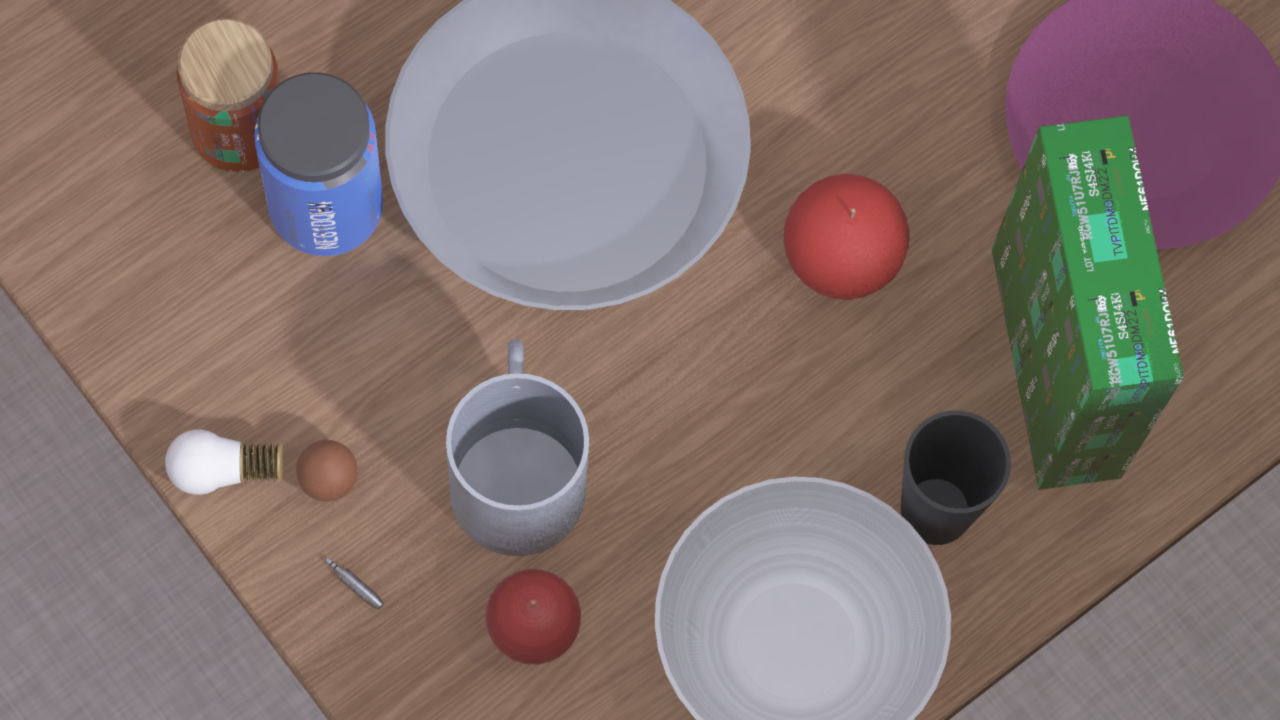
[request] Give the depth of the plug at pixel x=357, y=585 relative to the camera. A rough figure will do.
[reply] 2.1 meters
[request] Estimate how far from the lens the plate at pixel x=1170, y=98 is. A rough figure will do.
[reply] 2.2 meters
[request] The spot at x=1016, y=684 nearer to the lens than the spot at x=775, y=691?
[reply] no
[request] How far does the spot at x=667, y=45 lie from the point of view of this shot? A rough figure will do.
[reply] 2.2 meters
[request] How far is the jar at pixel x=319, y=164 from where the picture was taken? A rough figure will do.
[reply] 2.1 meters
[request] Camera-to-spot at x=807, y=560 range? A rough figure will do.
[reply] 2.1 meters
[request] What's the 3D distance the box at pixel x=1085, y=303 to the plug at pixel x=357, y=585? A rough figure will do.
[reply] 0.5 meters
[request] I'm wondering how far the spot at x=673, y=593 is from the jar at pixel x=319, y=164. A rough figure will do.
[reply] 0.3 meters
